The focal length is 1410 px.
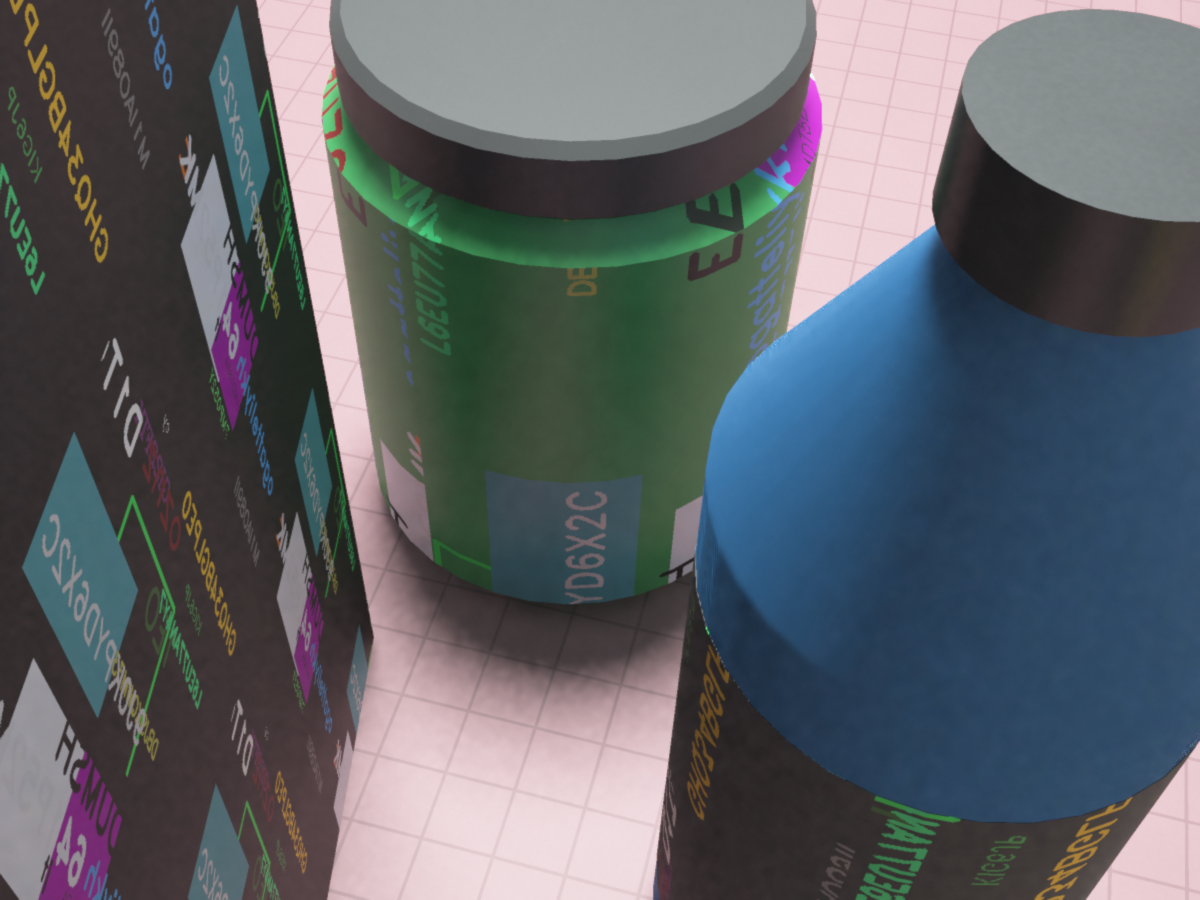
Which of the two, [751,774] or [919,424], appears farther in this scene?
[751,774]

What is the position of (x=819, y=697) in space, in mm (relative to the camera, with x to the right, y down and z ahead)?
(23, 26, 150)

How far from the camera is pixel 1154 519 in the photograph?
13.4cm

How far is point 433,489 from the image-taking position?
27.4 cm

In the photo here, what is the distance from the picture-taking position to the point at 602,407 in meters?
0.243

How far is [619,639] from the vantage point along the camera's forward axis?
291mm

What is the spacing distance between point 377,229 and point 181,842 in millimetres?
106

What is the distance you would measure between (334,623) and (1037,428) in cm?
14.9

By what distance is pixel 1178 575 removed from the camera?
0.450 feet

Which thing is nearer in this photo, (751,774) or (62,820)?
(62,820)

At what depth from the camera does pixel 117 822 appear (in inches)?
5.55

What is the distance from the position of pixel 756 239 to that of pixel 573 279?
3.2 cm

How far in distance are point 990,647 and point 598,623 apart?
0.527 ft

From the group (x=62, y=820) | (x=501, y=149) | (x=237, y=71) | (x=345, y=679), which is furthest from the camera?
(x=345, y=679)

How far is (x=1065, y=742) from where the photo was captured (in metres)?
0.141

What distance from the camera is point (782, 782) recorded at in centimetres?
16.7

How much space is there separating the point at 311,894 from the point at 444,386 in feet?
0.294

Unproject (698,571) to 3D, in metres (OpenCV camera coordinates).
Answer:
(0.012, 0.015, 0.172)

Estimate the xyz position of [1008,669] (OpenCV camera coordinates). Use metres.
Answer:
(0.040, 0.022, 0.138)

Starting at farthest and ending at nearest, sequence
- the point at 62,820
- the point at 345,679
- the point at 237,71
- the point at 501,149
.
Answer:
the point at 345,679 > the point at 501,149 > the point at 237,71 > the point at 62,820

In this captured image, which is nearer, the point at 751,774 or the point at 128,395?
the point at 128,395

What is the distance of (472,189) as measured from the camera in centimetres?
21.4

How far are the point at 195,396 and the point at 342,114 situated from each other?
0.300ft
